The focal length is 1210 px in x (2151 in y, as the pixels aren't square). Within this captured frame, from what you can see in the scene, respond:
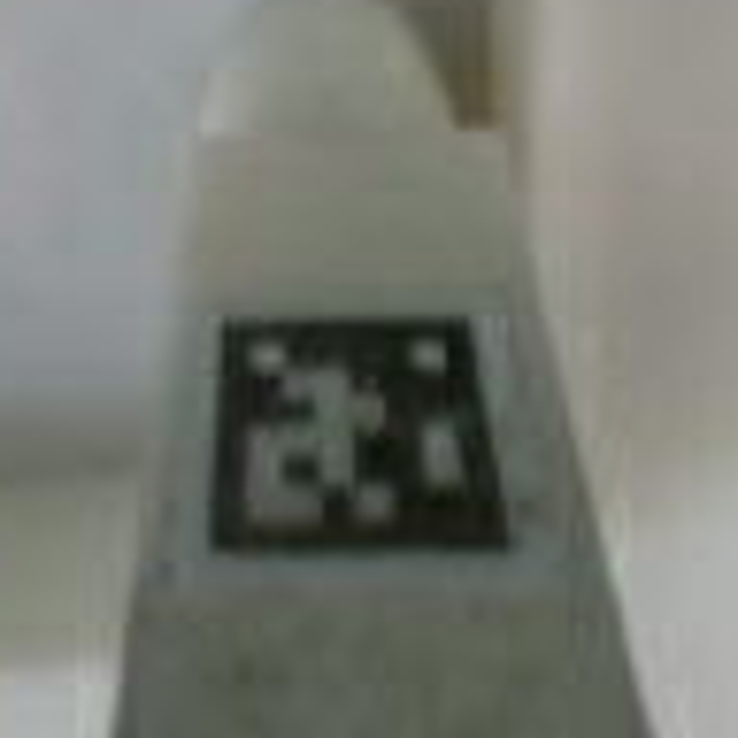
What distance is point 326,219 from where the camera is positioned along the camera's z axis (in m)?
0.109

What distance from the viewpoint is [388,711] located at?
7.2 centimetres

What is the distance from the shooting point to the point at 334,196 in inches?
4.40

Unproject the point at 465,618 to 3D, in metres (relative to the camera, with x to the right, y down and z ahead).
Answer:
(0.006, 0.009, 0.077)

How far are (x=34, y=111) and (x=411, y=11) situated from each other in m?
0.045

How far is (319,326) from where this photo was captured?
0.322ft

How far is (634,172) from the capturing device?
0.396 feet

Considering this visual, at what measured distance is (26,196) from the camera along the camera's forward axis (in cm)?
14.4

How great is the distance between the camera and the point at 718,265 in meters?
0.124

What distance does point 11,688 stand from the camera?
0.129 meters

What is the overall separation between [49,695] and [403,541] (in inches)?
2.44

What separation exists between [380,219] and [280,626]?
0.037 metres

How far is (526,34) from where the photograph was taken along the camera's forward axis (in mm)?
120

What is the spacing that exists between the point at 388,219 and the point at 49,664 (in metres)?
0.049

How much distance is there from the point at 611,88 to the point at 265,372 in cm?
4.2

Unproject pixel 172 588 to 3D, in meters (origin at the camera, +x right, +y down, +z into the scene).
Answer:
(-0.013, 0.008, 0.078)

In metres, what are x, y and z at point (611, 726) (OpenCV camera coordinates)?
(0.013, 0.011, 0.069)
